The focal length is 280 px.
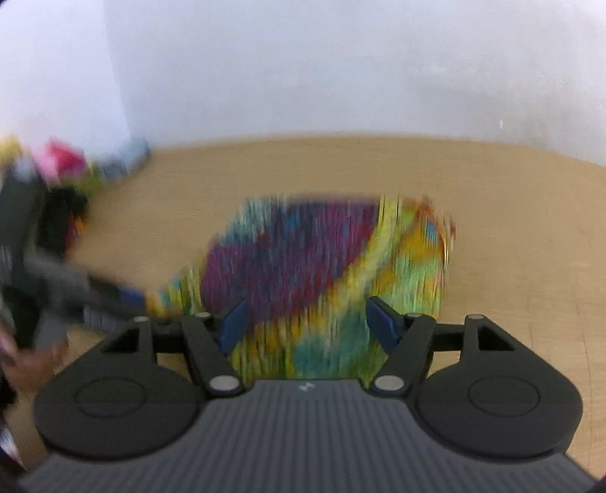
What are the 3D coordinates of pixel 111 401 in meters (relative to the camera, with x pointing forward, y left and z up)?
(0.046, 0.044, -0.031)

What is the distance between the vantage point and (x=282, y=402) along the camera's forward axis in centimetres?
5.6

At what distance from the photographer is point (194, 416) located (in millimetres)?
49

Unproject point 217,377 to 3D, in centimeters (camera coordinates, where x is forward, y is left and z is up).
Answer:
(6.3, 2.3, -2.8)

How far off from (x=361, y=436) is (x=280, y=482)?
1.8 cm

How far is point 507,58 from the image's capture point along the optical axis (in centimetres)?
32.4

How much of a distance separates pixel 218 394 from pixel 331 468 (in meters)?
0.030

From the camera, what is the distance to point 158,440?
0.041 meters

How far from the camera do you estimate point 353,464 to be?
40 millimetres

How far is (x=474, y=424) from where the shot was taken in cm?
4.4

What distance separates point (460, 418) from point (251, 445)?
43 millimetres

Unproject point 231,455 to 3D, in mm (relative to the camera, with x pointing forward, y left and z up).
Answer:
(42, 14, -36)

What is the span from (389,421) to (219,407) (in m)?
0.036

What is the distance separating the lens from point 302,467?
40 millimetres

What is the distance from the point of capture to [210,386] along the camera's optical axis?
0.059 m

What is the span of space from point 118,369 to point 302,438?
0.049 meters

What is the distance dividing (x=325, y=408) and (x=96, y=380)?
0.186 feet

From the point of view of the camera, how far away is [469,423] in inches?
1.75
